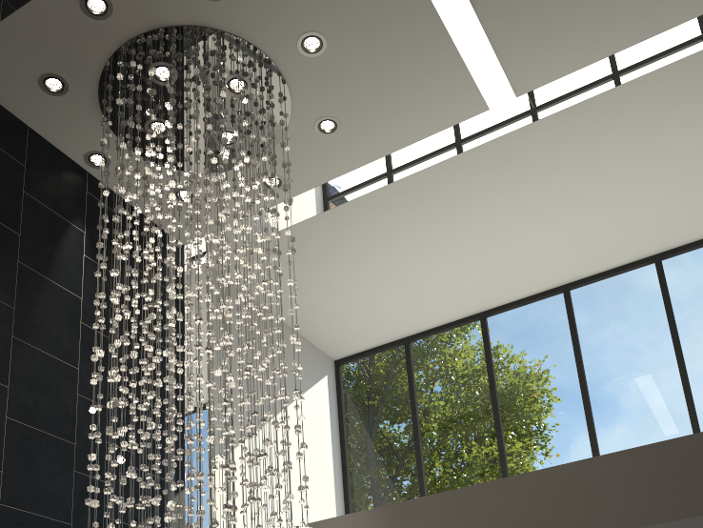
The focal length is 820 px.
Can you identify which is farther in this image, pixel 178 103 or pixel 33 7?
pixel 178 103

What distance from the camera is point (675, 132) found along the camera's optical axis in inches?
265

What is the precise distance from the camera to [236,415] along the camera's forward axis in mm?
7165

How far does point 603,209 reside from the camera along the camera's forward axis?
24.4 feet

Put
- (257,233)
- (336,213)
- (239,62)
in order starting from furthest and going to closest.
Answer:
(336,213) → (239,62) → (257,233)

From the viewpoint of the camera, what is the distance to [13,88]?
5.90 m

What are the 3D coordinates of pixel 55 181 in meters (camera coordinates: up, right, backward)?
(0.56, -2.11, -6.20)

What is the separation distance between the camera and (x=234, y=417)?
23.4ft

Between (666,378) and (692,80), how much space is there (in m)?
2.53

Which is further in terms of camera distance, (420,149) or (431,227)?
(431,227)

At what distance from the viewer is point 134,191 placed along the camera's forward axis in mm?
6797

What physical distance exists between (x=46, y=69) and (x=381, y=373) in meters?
4.58

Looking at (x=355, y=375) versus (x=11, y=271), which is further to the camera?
(x=355, y=375)

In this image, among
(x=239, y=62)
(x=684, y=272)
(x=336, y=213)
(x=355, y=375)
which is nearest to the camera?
(x=239, y=62)

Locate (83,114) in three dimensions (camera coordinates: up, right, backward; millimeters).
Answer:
(990, -1856, -6129)

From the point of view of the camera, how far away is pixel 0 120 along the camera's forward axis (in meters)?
5.93

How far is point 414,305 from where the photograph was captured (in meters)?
8.49

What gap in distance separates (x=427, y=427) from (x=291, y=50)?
407 cm

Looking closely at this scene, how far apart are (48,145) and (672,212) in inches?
202

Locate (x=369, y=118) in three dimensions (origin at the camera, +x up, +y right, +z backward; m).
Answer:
(1.00, 0.12, -6.37)

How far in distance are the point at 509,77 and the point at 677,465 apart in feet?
9.50

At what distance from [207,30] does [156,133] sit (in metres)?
0.75

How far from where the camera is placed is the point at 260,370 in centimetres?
466
